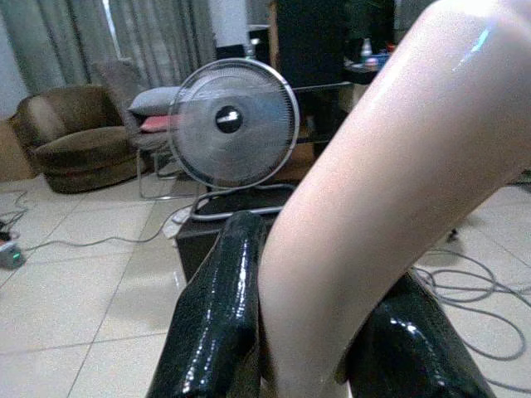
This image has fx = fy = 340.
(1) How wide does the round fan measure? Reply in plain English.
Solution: Looks like 41.4 cm.
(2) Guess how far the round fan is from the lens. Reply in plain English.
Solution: 104.0 cm, roughly.
